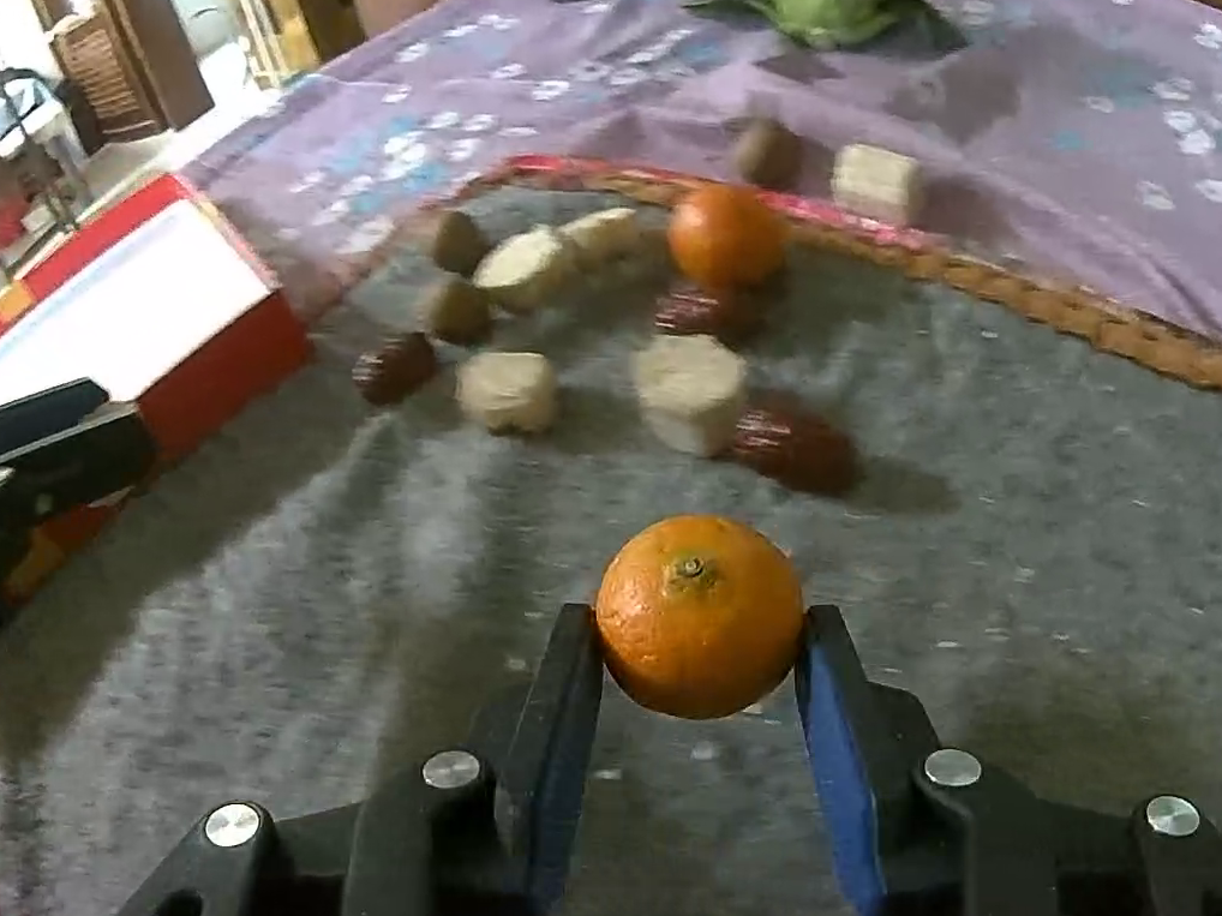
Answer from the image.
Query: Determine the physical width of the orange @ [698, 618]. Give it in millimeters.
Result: About 33 millimeters
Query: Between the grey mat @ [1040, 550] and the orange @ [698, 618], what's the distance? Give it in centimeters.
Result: About 10.3 centimeters
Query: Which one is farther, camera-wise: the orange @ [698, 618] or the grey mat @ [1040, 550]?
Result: The grey mat
